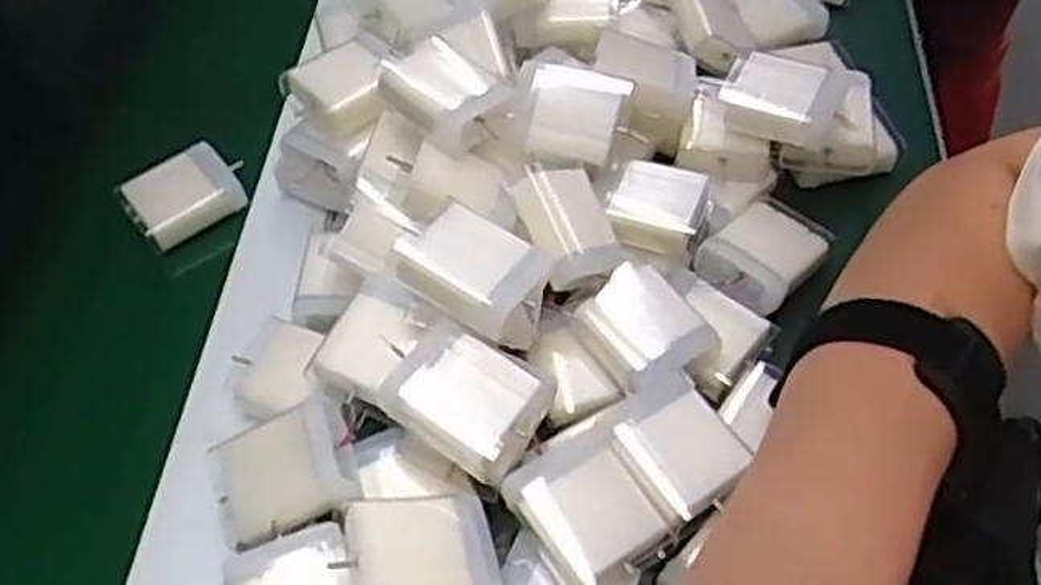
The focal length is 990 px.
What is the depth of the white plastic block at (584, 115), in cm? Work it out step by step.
Edges: (524, 101), (621, 119)
Physical size ≈ 4.4 cm
Size in the image = √((621 − 524)² + (119 − 101)²) = 99 px
Distance = focal length × physical size / size in the image = 990 × 4.4 / 99 = 44.0 cm
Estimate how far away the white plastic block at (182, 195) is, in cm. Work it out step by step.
Edges: (132, 221), (241, 161)
Physical size ≈ 6.1 cm
Size in the image = √((241 − 132)² + (221 − 161)²) = 124 px
Distance = focal length × physical size / size in the image = 990 × 6.1 / 124 = 48.7 cm
